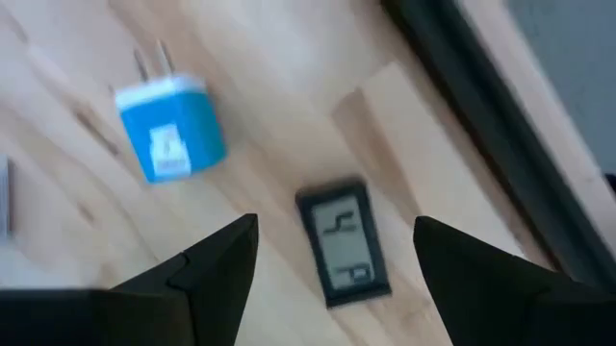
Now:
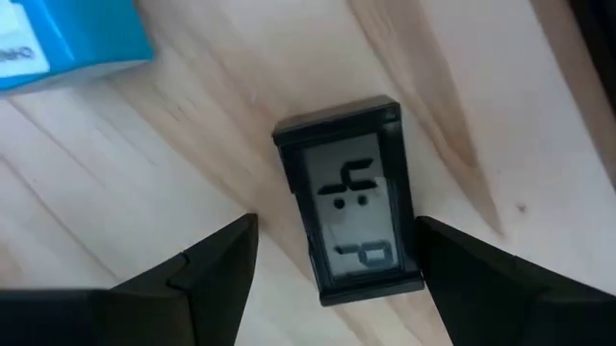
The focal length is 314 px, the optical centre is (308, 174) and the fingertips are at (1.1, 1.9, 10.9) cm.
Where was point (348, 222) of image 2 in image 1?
[341, 251]
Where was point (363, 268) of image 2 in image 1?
[352, 283]
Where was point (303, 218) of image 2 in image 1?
[313, 251]
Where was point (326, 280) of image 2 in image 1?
[329, 291]
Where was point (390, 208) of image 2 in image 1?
[366, 242]
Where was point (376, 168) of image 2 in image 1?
[356, 217]
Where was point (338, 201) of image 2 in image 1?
[333, 239]
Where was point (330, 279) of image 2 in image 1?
[331, 291]
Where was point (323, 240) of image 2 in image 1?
[326, 264]
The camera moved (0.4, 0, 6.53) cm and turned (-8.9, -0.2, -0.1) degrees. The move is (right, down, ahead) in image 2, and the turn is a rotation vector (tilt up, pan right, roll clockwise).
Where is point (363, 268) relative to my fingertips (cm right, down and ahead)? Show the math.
In image 1: (352, 283)
Lens distortion: small
Without the rotation = (352, 283) rotated by (8.9, 0.2, 0.1) degrees = (351, 231)
Parallax in y = 231 - 268 = -37 px
Pixels from centre = 231 - 174 = 57 px
Depth = (focal length × move down - pixels from centre × move ahead) / parallax = (314 × 0 - 57 × 6.53) / (-37) = (0 - 372.21) / (-37) = -372.21 / (-37) = 10.1 cm
Right of the camera = (x - centre x) × depth / focal length = (363 - 308) × 10.1 / 314 = 1.8 cm
Down from the camera = (y - centre y) × depth / focal length = (268 - 174) × 10.1 / 314 = 3.0 cm
Offset = (right, down, depth) - fingertips = (1.8, 3.0, 10.1) - (1.1, 1.9, 10.9) = (0.7, 1.1, -0.8) cm
Between the fingers? yes
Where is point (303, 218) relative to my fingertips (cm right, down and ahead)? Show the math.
In image 1: (313, 251)
Lens distortion: small
Without the rotation = (313, 251) rotated by (8.9, 0.2, 0.1) degrees = (314, 201)
Parallax in y = 201 - 218 = -17 px
Pixels from centre = 201 - 174 = 27 px
Depth = (focal length × move down - pixels from centre × move ahead) / parallax = (314 × 0 - 27 × 6.53) / (-17) = (0 - 176.31) / (-17) = -176.31 / (-17) = 10.4 cm
Right of the camera = (x - centre x) × depth / focal length = (303 - 308) × 10.4 / 314 = -0.2 cm
Down from the camera = (y - centre y) × depth / focal length = (218 - 174) × 10.4 / 314 = 1.5 cm
Offset = (right, down, depth) - fingertips = (-0.2, 1.5, 10.4) - (1.1, 1.9, 10.9) = (-1.3, -0.4, -0.5) cm
Between the fingers? yes
